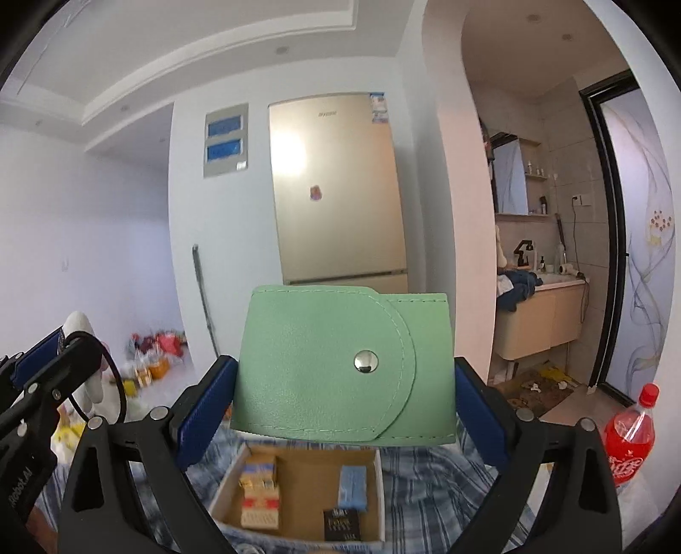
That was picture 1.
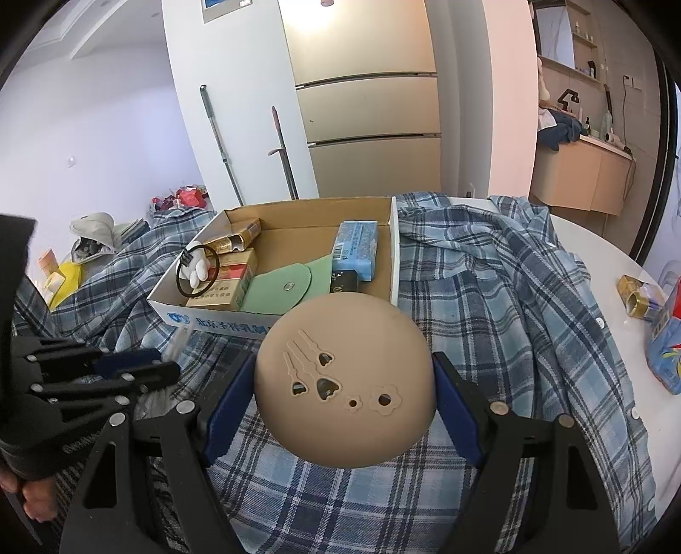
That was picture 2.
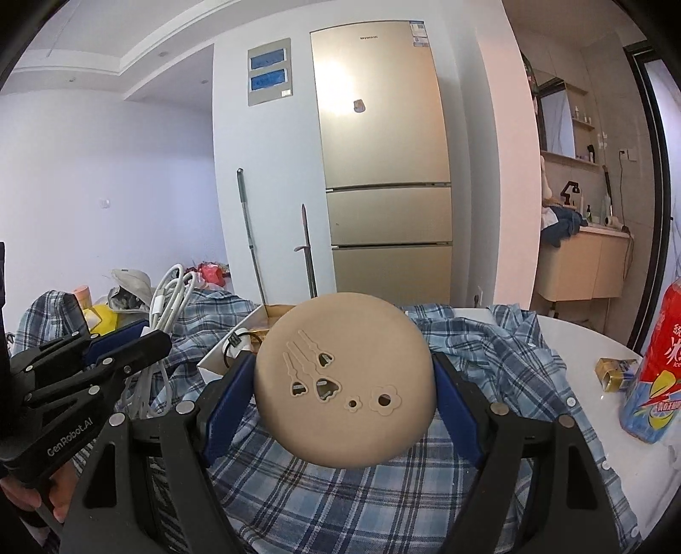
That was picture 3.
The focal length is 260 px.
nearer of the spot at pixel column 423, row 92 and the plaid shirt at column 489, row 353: the plaid shirt at column 489, row 353
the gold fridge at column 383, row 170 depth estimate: 38.4 inches
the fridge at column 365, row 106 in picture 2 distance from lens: 31.3 inches
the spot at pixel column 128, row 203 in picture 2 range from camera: 79.5 inches
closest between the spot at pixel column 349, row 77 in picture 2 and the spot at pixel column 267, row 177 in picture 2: the spot at pixel column 349, row 77 in picture 2
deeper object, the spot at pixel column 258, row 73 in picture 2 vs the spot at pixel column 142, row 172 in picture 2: the spot at pixel column 142, row 172 in picture 2
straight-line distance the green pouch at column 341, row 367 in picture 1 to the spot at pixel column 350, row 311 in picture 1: 1.0 inches
